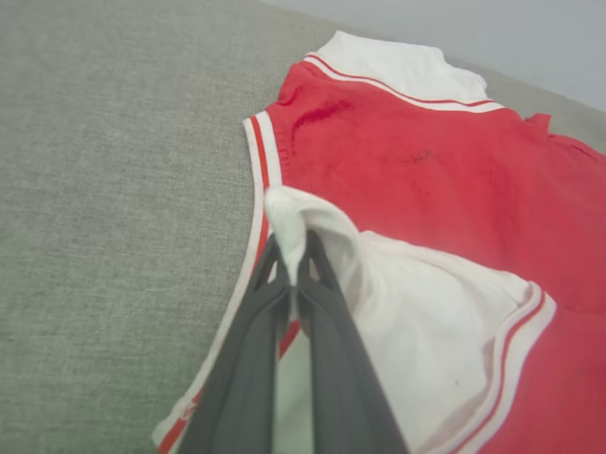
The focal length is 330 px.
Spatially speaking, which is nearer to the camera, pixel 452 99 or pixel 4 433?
pixel 4 433

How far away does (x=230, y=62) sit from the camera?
0.692 ft

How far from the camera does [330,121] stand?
19.6 centimetres

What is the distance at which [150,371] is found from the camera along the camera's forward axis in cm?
11.7

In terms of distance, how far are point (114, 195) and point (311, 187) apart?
0.09 metres

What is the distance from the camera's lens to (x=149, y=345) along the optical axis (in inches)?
4.75

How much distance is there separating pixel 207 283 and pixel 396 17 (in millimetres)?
486

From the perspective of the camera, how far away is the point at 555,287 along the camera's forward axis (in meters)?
0.18

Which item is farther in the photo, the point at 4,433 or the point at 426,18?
the point at 426,18

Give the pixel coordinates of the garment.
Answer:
(483, 206)

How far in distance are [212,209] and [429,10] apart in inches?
18.66

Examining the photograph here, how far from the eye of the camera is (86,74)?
0.17 meters

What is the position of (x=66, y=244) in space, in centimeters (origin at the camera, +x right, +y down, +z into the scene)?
(-9.4, 0.7, 12.9)

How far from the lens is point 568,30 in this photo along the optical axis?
0.46 meters

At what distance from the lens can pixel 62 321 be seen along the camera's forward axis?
117mm

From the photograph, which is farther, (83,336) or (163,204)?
(163,204)

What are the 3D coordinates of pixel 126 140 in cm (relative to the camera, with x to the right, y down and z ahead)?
(-8.7, -4.3, 15.9)

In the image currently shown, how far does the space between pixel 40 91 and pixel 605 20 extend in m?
0.70
